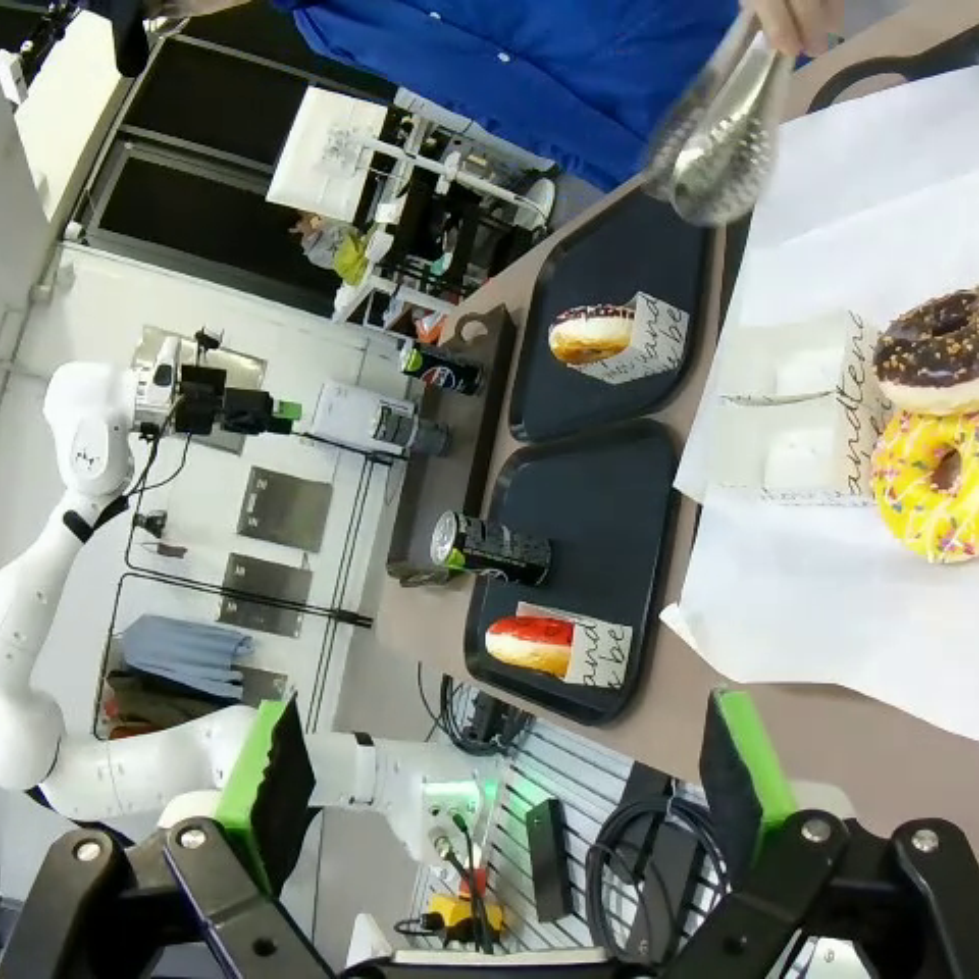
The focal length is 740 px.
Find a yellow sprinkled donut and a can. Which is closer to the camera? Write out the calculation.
Yellow sprinkled donut: pixel (955, 521), depth: about 30.5 cm
Can: pixel (474, 545), depth: about 68.8 cm
Depths: 30.5 < 68.8
Closer: yellow sprinkled donut
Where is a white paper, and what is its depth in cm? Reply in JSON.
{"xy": [918, 192], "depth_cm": 38.3}
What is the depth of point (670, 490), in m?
0.585
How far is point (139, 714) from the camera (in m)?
3.715
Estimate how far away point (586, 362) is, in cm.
64.2
